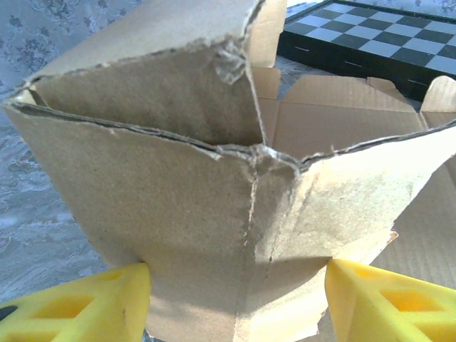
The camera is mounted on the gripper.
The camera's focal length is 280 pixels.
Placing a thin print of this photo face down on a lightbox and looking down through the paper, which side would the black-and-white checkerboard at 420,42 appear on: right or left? Left
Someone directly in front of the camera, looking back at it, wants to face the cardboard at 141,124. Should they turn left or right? Right
